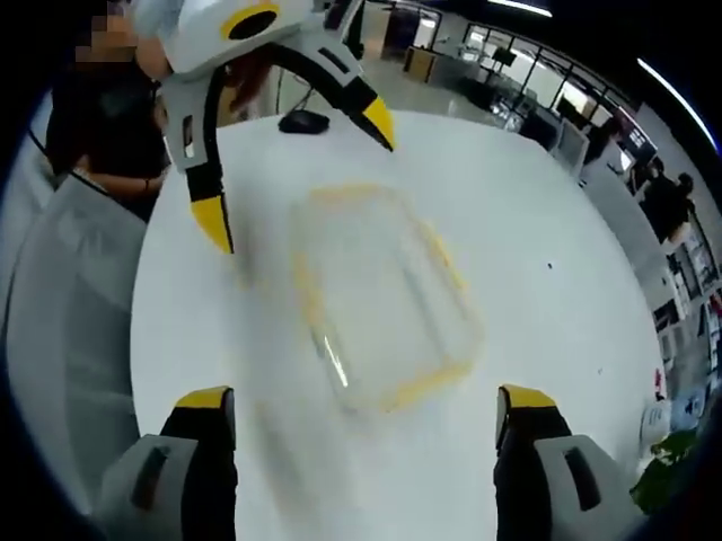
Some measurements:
Input: Check whether the distance from the camera to the spot at pixel column 459, row 81 exceeds 100 cm. Reply YES or NO.
Output: YES
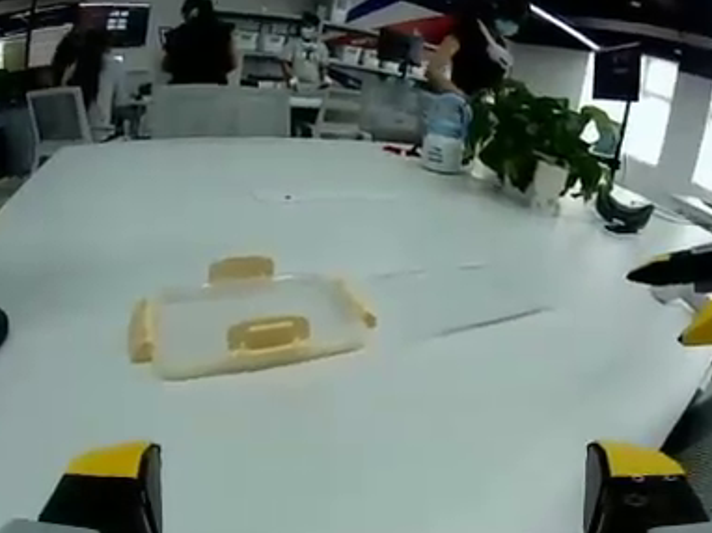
Input: Check whether the distance from the camera to the green potted plant near column 543, row 144 exceeds 190 cm. Reply YES or NO.
Output: NO
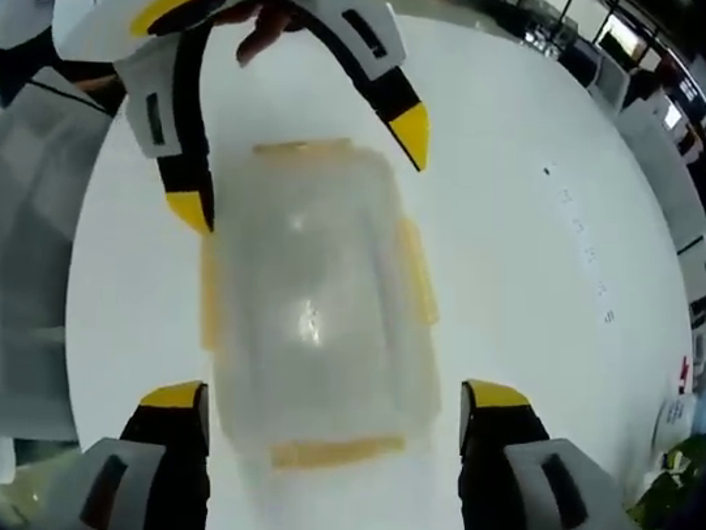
Input: Check whether the distance from the camera to the spot at pixel column 533, row 252 exceeds 10 cm. Reply YES or NO.
Output: YES
